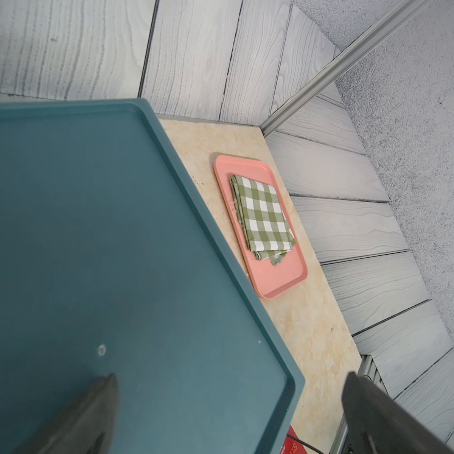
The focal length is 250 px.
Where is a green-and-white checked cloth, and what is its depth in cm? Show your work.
Pixel: (268, 235)
Edges: (245, 178), (279, 262)
Size in the image = √((279 - 245)² + (262 - 178)²) = 91 px
True size ≈ 19.4 cm
Distance = focal length × true size / size in the image = 250 × 19.4 / 91 = 53.3 cm
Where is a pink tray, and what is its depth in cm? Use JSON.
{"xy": [273, 279], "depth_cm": 55.3}
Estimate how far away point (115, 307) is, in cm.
11.0
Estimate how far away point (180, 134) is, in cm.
50.0
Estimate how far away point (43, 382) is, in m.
0.087
